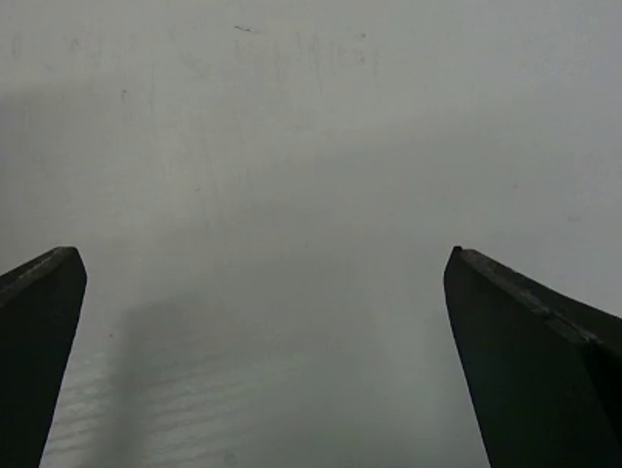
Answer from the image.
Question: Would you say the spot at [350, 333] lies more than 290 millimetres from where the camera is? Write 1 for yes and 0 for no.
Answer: 0

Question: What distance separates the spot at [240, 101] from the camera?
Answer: 224 millimetres

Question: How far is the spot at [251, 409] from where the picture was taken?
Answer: 185 millimetres

